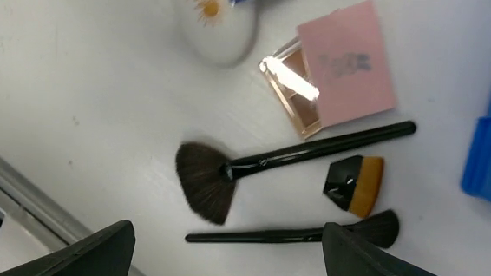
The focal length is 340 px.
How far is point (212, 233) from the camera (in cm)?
29.8
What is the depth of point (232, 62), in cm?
26.8
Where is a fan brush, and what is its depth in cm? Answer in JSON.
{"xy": [208, 174], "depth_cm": 28.1}
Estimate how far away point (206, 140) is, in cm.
28.6
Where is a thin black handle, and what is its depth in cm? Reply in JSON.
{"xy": [246, 166], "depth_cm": 27.4}
